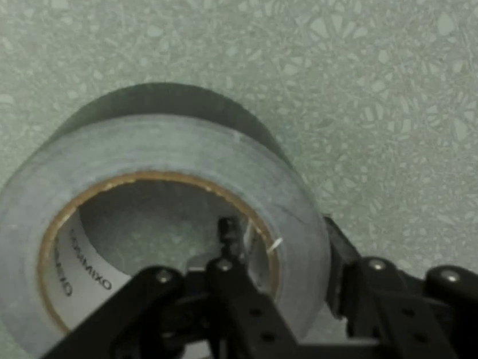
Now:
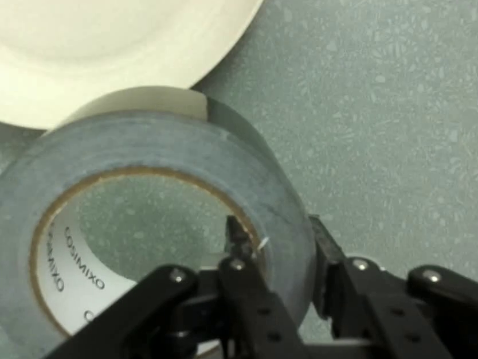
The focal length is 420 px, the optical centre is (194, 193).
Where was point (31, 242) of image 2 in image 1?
moved
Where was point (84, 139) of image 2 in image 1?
moved
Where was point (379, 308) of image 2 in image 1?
on the gripper
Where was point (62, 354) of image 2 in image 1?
on the gripper
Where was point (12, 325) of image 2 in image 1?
moved
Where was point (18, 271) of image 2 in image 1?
moved
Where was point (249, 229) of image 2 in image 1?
moved
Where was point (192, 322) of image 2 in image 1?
on the gripper
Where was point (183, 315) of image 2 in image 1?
on the gripper
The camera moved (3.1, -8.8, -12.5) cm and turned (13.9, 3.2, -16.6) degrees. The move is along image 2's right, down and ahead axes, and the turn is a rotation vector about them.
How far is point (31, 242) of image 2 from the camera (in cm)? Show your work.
In image 1: it moved, so can't triangulate
Depth ~ 13.7 cm
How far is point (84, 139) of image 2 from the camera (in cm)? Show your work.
In image 1: it moved, so can't triangulate
Depth ~ 12.3 cm
